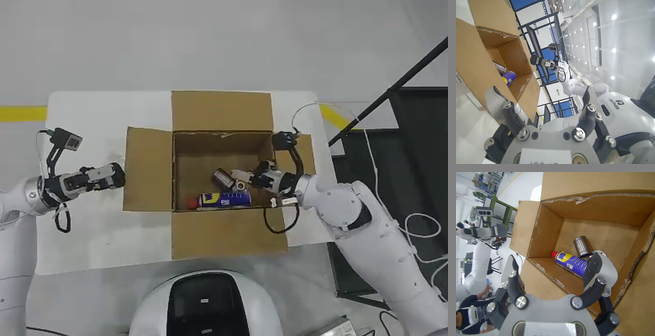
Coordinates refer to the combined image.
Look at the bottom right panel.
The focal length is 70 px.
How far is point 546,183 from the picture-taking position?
0.753ft

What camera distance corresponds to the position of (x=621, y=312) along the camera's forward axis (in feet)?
0.352

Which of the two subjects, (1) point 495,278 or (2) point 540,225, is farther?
(1) point 495,278

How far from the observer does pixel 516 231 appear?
0.326 meters

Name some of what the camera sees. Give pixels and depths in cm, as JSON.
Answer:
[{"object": "cylinder", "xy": [582, 247], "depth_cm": 25.8}, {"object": "box", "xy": [596, 212], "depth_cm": 21.3}, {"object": "can", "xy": [569, 263], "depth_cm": 27.4}]

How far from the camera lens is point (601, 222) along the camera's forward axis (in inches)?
10.42

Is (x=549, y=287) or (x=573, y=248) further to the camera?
(x=573, y=248)

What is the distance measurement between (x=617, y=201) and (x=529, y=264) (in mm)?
303

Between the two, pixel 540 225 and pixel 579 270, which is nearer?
pixel 579 270

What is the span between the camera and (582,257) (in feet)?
0.933

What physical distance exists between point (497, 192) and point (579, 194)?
19.738 ft

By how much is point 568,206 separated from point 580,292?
253 mm

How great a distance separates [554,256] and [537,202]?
230 millimetres

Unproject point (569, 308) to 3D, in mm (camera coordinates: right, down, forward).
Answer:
(13, 43, 54)

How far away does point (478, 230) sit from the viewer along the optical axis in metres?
0.293

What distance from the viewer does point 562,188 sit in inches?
7.51

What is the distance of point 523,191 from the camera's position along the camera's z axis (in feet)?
7.264

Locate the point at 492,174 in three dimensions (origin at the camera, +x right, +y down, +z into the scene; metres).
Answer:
(-3.220, -4.199, 3.549)
